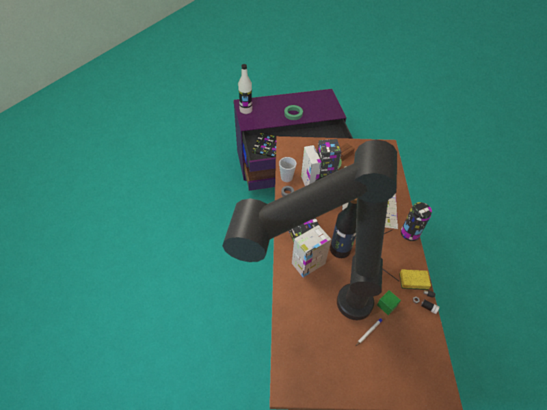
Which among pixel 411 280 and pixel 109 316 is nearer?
pixel 411 280

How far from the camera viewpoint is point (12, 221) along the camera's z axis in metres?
2.39

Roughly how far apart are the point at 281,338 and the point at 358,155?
67.3cm

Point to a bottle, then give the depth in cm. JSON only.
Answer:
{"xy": [344, 231], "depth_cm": 128.0}

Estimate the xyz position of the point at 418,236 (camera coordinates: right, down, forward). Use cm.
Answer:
(52.1, 11.2, 143.1)

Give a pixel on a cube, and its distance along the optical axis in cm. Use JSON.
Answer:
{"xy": [388, 303], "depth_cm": 125.6}

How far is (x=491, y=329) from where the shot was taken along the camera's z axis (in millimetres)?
2036

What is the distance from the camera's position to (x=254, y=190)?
258.1cm

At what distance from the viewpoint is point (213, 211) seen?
2471 millimetres

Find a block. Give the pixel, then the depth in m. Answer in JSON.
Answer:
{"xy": [346, 151], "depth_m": 1.700}

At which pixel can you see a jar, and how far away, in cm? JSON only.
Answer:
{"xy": [416, 221], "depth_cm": 136.7}

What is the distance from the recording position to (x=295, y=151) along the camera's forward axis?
174.2 centimetres

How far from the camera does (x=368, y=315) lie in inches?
49.72

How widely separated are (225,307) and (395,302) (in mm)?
1066

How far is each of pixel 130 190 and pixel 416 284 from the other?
6.239 ft

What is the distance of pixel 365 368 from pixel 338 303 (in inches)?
8.13

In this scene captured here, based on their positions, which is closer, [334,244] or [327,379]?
[327,379]

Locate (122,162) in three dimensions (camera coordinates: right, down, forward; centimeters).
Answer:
(-103.7, -29.3, 271.8)

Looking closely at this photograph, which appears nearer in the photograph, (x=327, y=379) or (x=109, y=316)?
(x=327, y=379)

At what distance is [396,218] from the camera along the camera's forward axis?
1524 millimetres

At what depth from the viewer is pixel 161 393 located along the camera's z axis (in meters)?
1.82
